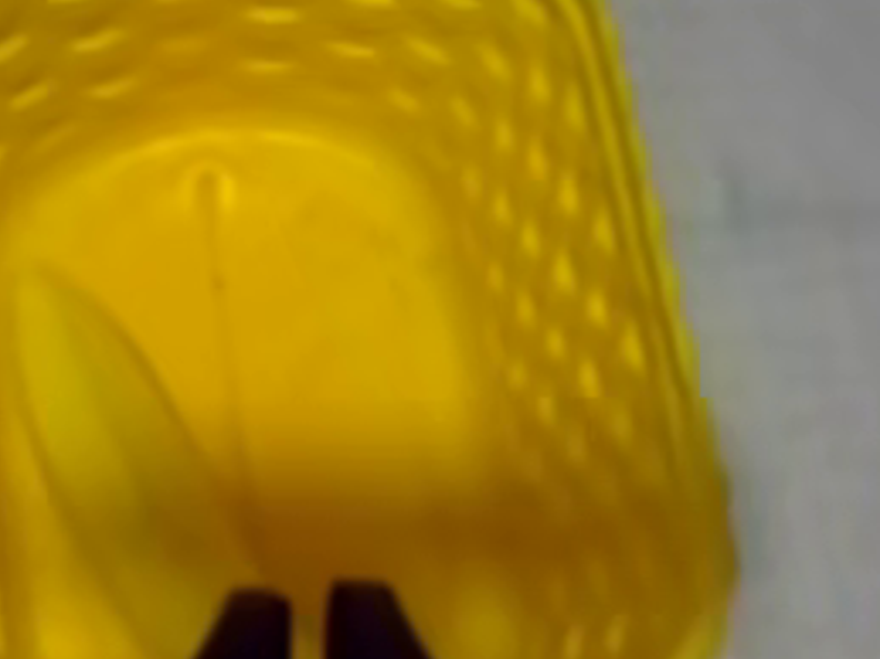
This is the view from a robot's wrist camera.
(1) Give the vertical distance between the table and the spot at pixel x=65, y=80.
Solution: 39 millimetres
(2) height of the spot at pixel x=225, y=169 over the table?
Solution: 0 millimetres
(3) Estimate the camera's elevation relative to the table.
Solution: 345 millimetres
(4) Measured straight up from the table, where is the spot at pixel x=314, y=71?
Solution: 26 millimetres
